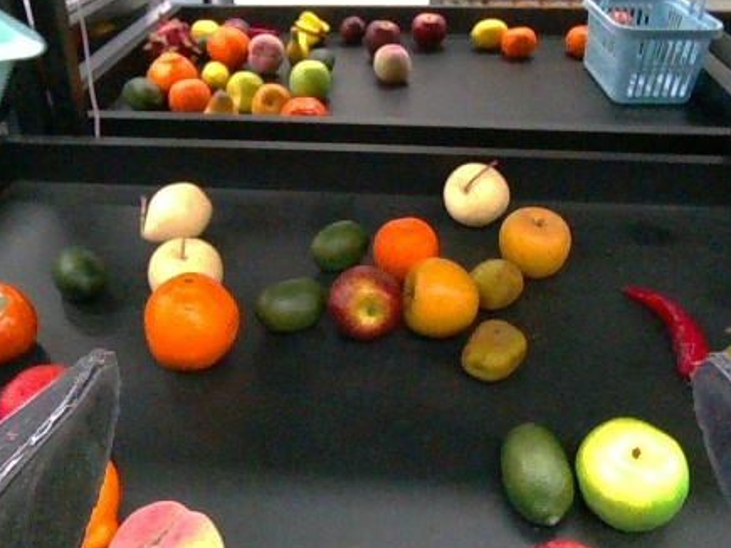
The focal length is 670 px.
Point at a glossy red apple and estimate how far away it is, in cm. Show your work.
Location: (363, 295)
Edge pixels: (339, 329), (392, 275)
Apparent size = sqrt((392 - 339)**2 + (329 - 275)**2) = 76 px
True size ~ 8.5 cm
Distance from the camera = focal length * true size / apparent size = 670 * 8.5 / 76 = 74.9 cm
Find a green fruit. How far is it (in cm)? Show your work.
Location: (538, 478)
Edge pixels: (537, 426), (537, 523)
Apparent size = 523 - 426 = 97 px
True size ~ 8.1 cm
Distance from the camera = focal length * true size / apparent size = 670 * 8.1 / 97 = 55.9 cm
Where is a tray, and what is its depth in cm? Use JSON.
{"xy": [340, 461], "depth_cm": 61.1}
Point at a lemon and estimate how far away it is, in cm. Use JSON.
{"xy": [486, 34], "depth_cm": 188.4}
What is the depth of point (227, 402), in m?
0.673
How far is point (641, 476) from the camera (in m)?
0.530
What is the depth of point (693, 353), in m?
0.707
